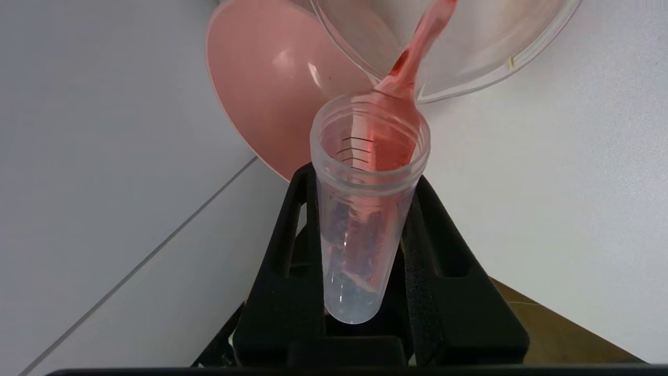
how far away is the spot at (126, 263) from the camera in this shot
Round it. -> 0.34 metres.
Please compute the straight-line distance between the spot at (604, 84) and the spot at (445, 314). Round it. -> 0.18 metres.
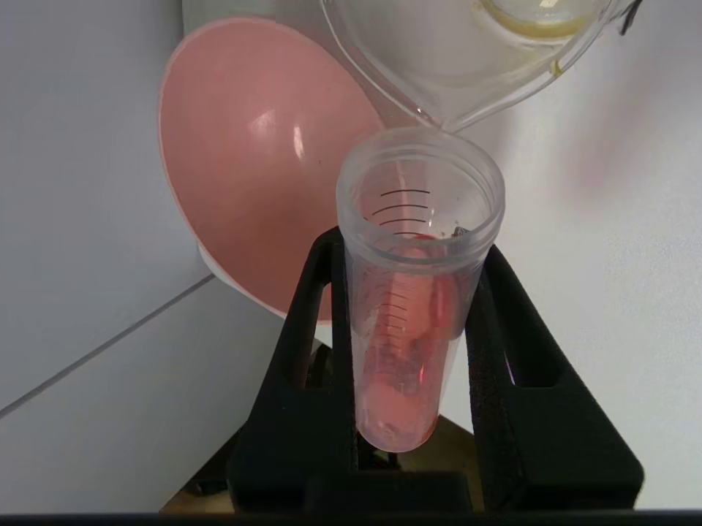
how far away is the spot at (106, 405) from the camera in this shot
Round it. -> 0.41 metres.
Please compute the straight-line distance between the tube at (414, 291) and the spot at (1, 389). Round it. -> 0.33 metres.
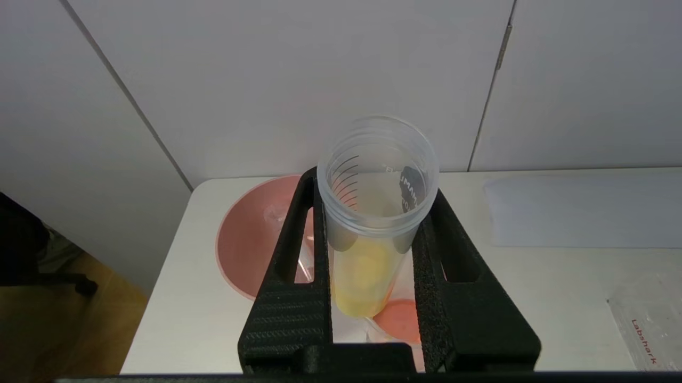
how far away is the spot at (667, 135) from the camera in this shot
Round it. -> 0.40 metres.
Please compute the straight-line distance between the spot at (59, 83) and the spot at (194, 34). Round it. -> 0.19 metres.
